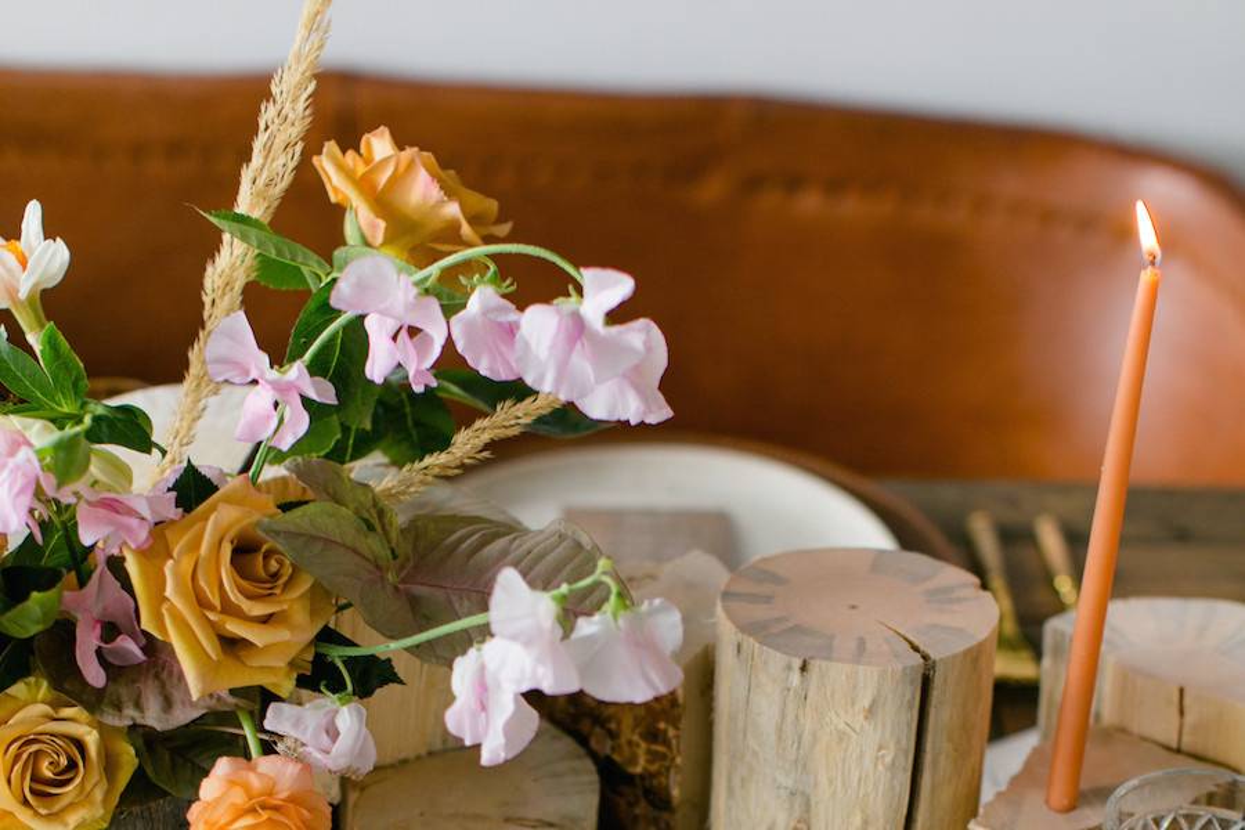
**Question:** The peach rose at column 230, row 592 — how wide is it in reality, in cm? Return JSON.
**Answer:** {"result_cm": 6.6}

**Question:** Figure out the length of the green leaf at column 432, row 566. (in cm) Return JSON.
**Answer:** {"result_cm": 12.0}

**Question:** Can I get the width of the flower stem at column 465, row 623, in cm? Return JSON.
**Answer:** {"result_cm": 0.3}

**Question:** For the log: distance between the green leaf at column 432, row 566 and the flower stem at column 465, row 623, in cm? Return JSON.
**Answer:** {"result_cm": 6.8}

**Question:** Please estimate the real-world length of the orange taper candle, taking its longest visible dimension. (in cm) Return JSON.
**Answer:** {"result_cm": 22.6}

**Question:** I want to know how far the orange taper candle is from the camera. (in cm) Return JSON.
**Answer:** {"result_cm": 79.8}

